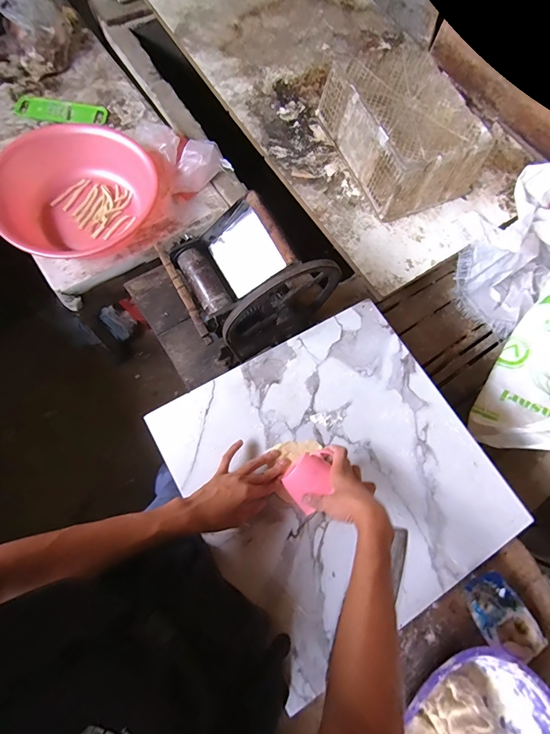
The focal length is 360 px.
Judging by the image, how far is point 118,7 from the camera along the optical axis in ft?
4.33

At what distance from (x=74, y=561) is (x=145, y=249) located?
85.9 cm

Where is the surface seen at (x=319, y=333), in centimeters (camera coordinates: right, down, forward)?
(8.8, -6.6, 70.9)

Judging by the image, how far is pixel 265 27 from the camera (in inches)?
51.25

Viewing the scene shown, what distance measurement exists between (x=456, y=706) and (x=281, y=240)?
75.9 centimetres

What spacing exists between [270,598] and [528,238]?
119.2 cm

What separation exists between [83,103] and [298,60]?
2.467ft

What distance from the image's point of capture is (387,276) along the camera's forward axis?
101.2cm

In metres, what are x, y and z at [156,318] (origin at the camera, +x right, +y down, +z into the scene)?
(-0.306, -0.126, 0.927)

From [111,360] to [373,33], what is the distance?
1623mm

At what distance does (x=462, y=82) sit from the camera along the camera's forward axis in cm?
127.4

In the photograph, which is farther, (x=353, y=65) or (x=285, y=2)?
(x=285, y=2)

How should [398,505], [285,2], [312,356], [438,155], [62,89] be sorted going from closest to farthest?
[398,505] < [312,356] < [438,155] < [62,89] < [285,2]

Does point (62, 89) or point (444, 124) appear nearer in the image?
point (444, 124)

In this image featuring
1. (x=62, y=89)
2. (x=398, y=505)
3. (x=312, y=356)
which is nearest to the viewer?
(x=398, y=505)

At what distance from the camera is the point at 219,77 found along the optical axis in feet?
3.95

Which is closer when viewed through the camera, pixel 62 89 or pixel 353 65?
pixel 353 65

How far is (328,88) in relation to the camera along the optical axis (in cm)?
110.1

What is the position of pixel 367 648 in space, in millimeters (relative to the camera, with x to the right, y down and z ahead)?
(89, 271, 345)

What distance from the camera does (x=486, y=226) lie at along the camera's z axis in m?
1.09

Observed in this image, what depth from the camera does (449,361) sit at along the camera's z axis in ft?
3.78

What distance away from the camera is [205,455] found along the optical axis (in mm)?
614

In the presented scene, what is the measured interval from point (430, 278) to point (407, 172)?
41.0 centimetres
